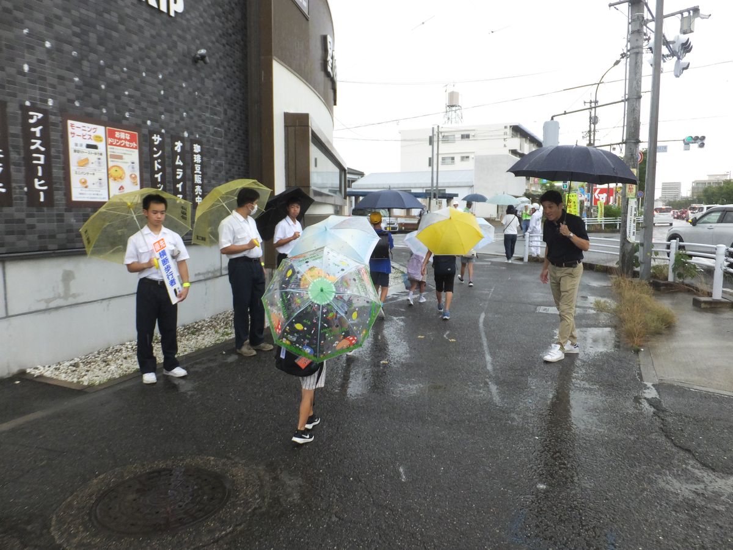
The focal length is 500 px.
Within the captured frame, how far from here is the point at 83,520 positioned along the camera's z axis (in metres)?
2.96

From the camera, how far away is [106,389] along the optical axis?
506 cm

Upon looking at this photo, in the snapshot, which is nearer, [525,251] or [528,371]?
[528,371]

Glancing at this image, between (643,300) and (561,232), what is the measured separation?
12.0 feet

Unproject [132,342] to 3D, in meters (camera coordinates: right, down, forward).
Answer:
(-3.08, 0.89, 6.56)

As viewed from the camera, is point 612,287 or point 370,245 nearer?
point 370,245

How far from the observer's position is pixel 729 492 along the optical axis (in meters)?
3.32

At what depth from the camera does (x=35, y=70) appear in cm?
533

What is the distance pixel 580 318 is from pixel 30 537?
799cm

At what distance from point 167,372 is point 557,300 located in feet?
15.6

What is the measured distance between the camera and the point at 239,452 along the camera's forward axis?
3.80 meters

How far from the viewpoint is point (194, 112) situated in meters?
7.71

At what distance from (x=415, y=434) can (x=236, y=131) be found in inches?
261

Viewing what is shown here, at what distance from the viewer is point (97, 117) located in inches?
239

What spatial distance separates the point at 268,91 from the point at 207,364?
5.35 metres

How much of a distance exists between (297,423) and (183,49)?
5.97 meters

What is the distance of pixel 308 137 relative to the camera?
31.0 feet

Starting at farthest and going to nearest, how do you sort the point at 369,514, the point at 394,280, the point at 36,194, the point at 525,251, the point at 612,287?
1. the point at 525,251
2. the point at 394,280
3. the point at 612,287
4. the point at 36,194
5. the point at 369,514

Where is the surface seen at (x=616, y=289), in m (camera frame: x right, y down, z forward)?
(5.21, 0.31, 10.41)

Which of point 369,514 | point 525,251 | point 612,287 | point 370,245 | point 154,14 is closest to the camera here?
point 369,514

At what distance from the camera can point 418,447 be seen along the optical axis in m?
3.92

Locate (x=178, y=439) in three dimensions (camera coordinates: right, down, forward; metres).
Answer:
(-1.51, 1.32, 4.02)

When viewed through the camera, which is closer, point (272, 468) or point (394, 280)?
point (272, 468)
